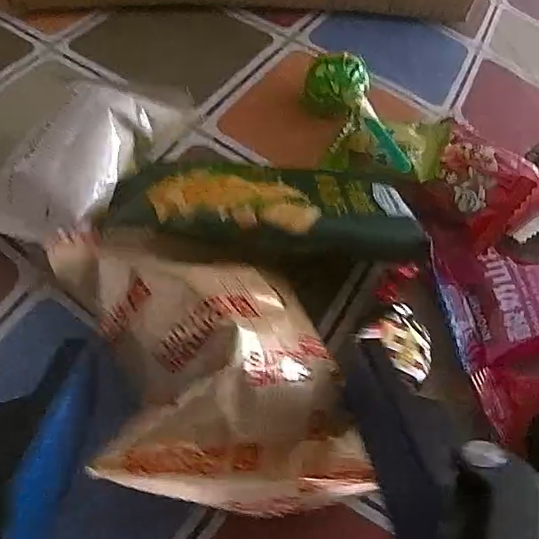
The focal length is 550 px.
Prompt: which direction does the red snack packet at pixel (481, 186) need to be dragged to reach the gold biscuit packet at pixel (239, 426), right or left?
[a] right
[b] left
Response: b

Prompt: The red snack packet at pixel (481, 186) doesn't move. Which way, right or left, does the dark green packet at pixel (269, 213) need to travel in the image to reach it?
[a] left
[b] right
Response: b

Prompt: With respect to the picture, does the gold biscuit packet at pixel (239, 426) head down or up to reach the red snack packet at pixel (481, 186)?
[a] down
[b] up
Response: b

